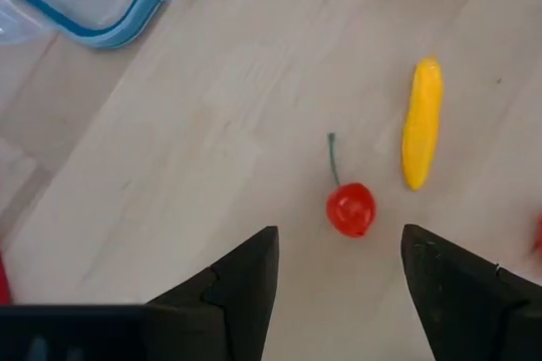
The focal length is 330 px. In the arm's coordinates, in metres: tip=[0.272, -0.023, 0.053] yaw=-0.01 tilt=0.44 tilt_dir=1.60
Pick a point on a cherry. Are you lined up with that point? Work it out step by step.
Cherry: pixel (350, 209)
Going straight down, the gripper lands at: (326, 231)
Error right in the image ~ 0.011 m
Error up in the image ~ 0.011 m
Image right, in the arm's axes = (cos(yaw), sin(yaw)) = (cos(-0.01), sin(-0.01)) = (1.000, -0.010)
Image up, in the arm's axes = (-sin(yaw), cos(yaw)) = (0.010, 1.000)
Move = error right * image right + error up * image up = 0.011 * (1.000, -0.010) + 0.011 * (0.010, 1.000) = (0.011, 0.011) m
New position = tip + move = (0.272, -0.023) + (0.011, 0.011) = (0.283, -0.012) m
Distance to move = sqrt(0.011**2 + 0.011**2) = 0.016 m
Lined up (within 0.02 m)? 0.016 < 0.02, so yes
